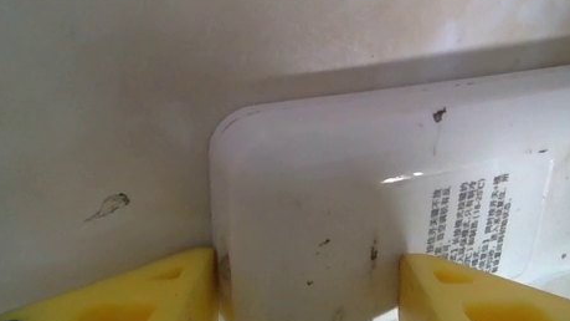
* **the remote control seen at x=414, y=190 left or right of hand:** Right
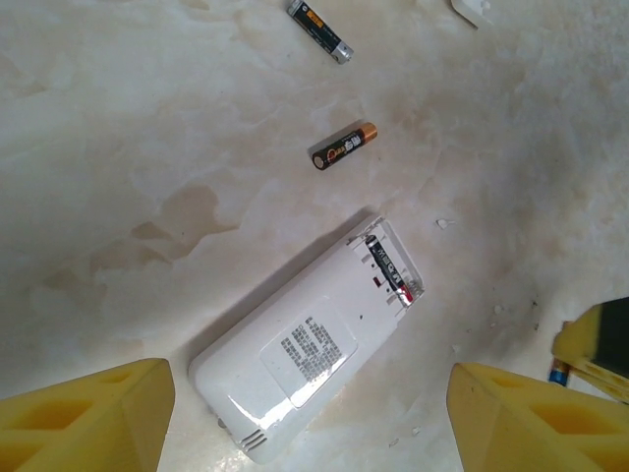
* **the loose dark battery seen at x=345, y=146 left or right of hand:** Right
